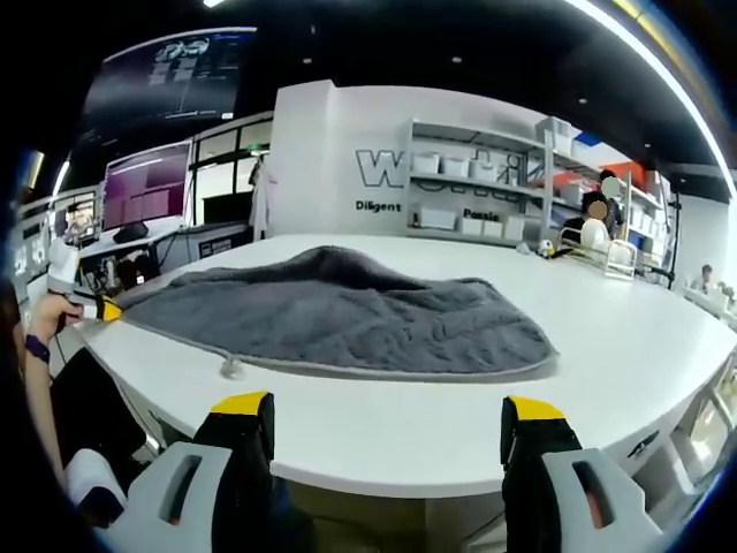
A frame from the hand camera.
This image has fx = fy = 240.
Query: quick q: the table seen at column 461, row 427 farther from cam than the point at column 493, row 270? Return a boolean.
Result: false
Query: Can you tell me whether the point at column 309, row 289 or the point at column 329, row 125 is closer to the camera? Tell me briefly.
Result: Should be the point at column 309, row 289.
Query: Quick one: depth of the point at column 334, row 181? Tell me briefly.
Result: Maybe 9.0 feet.
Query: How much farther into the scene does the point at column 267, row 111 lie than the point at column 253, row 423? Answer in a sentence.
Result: The point at column 267, row 111 is farther by 8.9 feet.
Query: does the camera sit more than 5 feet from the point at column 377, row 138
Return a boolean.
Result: true
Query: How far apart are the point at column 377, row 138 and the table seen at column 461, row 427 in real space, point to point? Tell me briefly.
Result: Somewhere around 10.1 feet.
